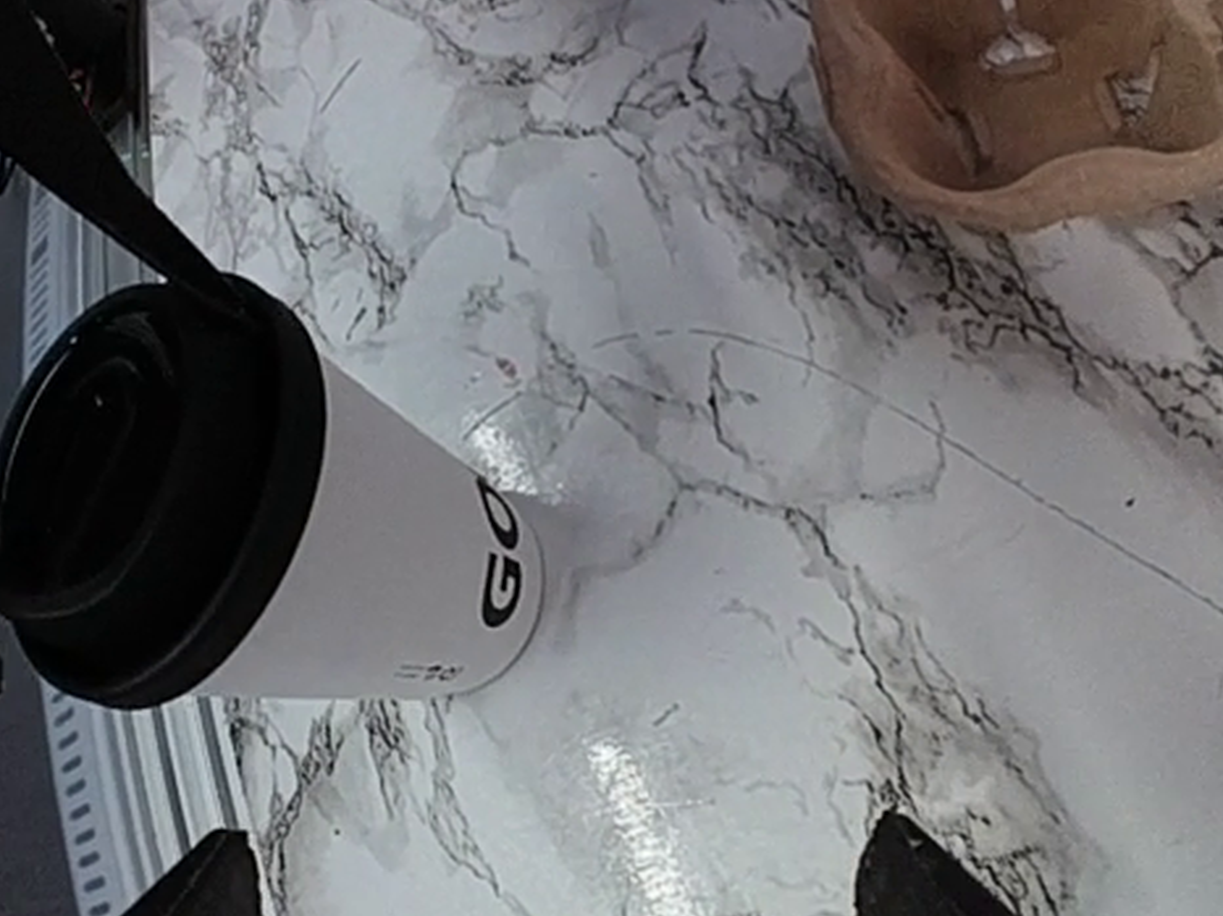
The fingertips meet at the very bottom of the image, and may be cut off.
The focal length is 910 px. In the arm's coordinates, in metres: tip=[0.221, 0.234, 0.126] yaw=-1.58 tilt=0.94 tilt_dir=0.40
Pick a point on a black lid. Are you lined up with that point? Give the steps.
Black lid: at (156, 471)
Where the gripper would land if lowered straight down: (803, 813)
Gap right in the image ≈ -0.075 m
Gap up in the image ≈ 0.060 m
Image right, in the arm's axes = (cos(yaw), sin(yaw)) = (cos(-1.58), sin(-1.58)) = (-0.009, -1.000)
Image up, in the arm's axes = (-sin(yaw), cos(yaw)) = (1.000, -0.009)
Move = gap right × image right + gap up × image up = -0.075 × (-0.009, -1.000) + 0.060 × (1.000, -0.009) = (0.061, 0.074) m
Goal = tip + move = (0.221, 0.234) + (0.061, 0.074) = (0.282, 0.308) m
Distance to move = √(0.061² + 0.074²) = 0.096 m
Lined up (within 0.02 m)? 0.096 ≥ 0.02, so no
